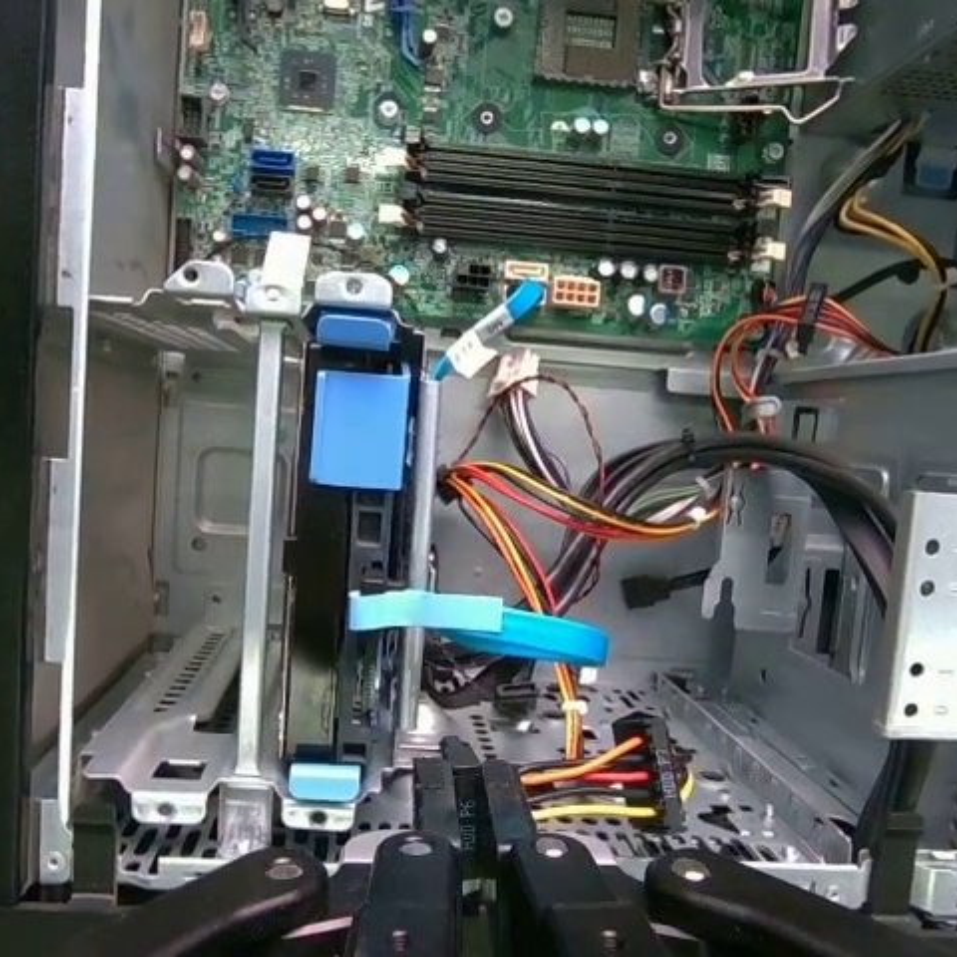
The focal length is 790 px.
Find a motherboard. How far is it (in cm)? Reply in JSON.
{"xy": [457, 148], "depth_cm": 30.6}
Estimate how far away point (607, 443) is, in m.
0.34
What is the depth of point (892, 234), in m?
0.28
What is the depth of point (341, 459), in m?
0.18
